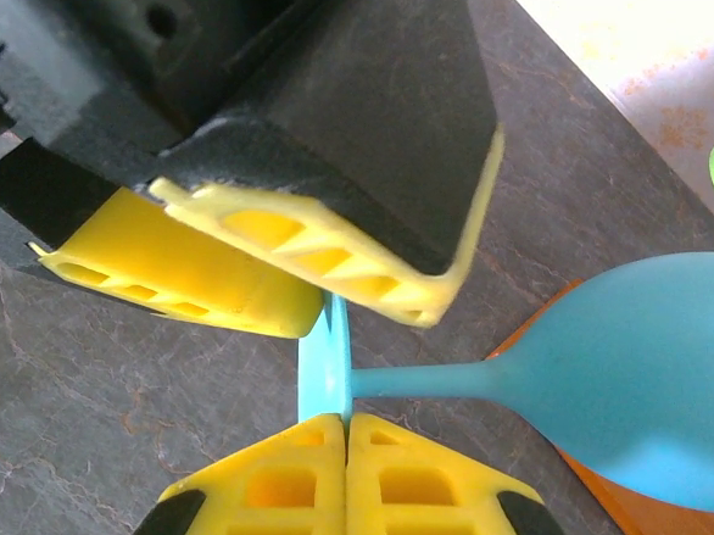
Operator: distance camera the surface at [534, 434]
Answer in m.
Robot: 0.361
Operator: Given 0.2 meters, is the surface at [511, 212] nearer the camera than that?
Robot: no
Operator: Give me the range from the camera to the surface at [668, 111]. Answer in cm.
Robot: 54.1
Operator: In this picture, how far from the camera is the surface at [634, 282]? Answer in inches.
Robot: 4.9
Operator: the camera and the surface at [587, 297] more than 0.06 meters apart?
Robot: yes
